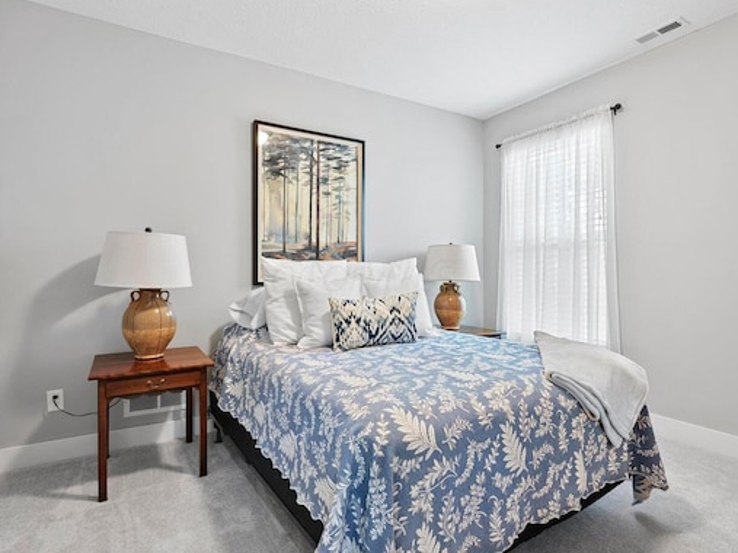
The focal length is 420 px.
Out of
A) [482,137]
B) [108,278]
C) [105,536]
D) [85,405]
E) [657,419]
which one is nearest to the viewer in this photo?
[105,536]

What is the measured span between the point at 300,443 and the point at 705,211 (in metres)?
2.83

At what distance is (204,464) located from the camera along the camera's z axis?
220 centimetres

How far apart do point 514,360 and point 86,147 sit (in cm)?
269

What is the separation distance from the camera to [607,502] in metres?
1.99

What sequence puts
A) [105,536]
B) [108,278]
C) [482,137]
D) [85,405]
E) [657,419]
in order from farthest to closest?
[482,137]
[657,419]
[85,405]
[108,278]
[105,536]

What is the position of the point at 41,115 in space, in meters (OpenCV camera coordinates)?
(-1.87, -0.92, 2.37)

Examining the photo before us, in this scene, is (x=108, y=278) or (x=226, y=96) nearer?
(x=108, y=278)

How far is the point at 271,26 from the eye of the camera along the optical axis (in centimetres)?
258

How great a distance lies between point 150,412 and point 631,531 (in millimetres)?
2647

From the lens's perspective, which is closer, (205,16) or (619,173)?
(205,16)

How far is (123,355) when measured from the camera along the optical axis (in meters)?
2.41

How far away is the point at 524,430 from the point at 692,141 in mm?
2447

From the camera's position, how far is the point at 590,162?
10.7ft

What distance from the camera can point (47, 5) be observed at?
2.38 meters

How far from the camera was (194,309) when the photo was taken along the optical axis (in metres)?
2.78

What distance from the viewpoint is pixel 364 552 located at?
1.14 metres

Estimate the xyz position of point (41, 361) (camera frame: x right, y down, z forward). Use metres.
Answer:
(-1.88, 0.49, 2.37)

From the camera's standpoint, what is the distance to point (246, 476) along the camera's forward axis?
7.26 ft

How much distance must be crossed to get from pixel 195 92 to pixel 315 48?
33.7 inches

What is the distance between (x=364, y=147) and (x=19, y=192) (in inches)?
91.2

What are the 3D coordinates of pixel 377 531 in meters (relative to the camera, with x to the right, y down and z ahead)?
(0.02, 0.68, 1.12)

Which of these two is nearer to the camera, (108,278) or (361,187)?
(108,278)
